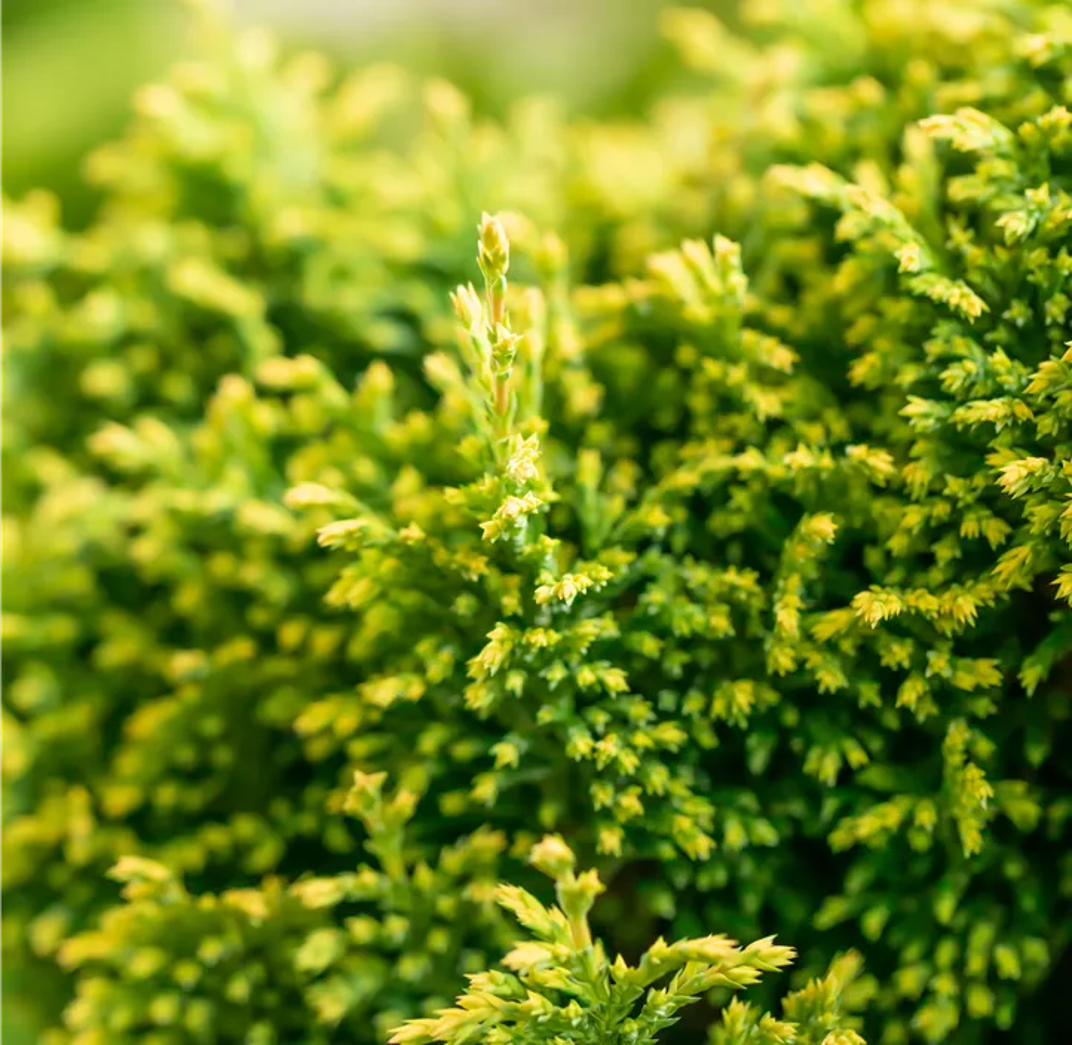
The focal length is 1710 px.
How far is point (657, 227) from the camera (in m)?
0.25
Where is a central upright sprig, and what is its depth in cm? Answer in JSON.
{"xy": [490, 330], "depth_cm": 19.8}
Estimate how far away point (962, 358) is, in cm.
20.1
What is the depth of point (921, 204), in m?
0.21
